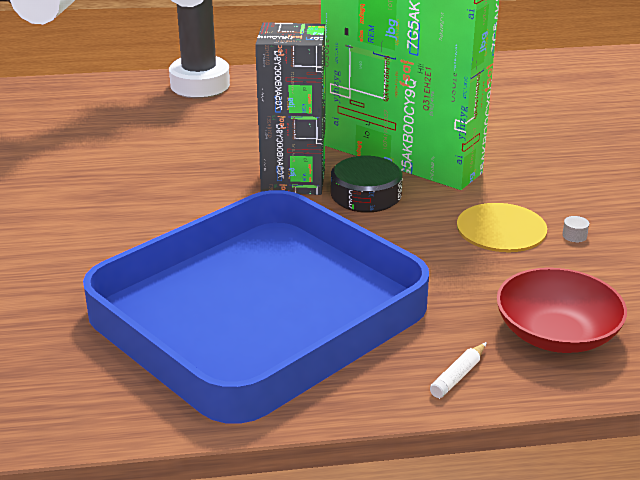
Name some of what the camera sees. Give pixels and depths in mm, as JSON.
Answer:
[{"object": "bowl", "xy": [561, 309], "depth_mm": 1019}, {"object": "marker", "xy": [456, 371], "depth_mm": 922}]

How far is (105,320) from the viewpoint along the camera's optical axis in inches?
38.29

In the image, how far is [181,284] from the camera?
1059 millimetres

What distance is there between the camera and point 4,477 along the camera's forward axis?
83.7 cm

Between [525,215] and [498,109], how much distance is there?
0.30m

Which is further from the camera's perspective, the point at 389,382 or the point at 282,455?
the point at 389,382

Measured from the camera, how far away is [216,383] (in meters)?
0.87

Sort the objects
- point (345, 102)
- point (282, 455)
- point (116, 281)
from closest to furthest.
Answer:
point (282, 455)
point (116, 281)
point (345, 102)

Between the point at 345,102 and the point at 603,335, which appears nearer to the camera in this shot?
the point at 603,335

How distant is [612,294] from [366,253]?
25.5 centimetres

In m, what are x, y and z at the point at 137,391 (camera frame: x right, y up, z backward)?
(-0.165, -0.137, -0.920)

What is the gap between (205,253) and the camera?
110.9 cm

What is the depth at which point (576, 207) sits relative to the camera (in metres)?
1.20

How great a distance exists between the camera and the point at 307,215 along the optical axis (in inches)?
44.64

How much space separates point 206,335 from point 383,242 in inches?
8.24

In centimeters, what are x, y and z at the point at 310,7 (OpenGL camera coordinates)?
(-4.1, 100.0, -437.9)

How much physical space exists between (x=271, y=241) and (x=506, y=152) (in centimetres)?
36.8

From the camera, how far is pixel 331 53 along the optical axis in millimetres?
1259
